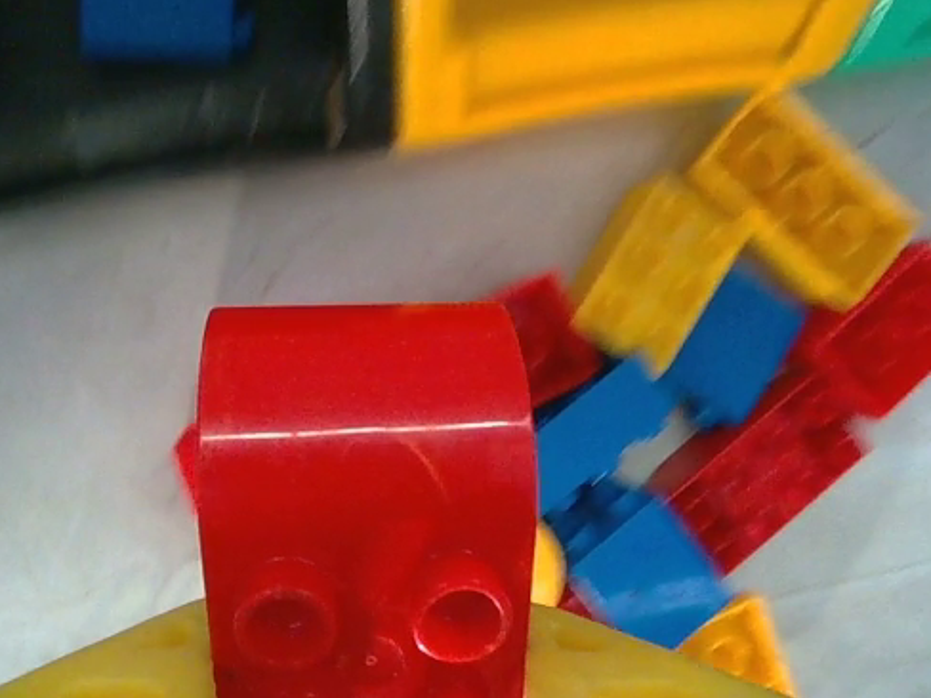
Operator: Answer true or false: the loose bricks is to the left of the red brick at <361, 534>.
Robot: false
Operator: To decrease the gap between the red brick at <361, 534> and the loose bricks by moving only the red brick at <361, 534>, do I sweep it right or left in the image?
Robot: right
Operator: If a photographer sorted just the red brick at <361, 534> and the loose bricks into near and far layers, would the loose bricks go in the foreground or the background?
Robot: the background
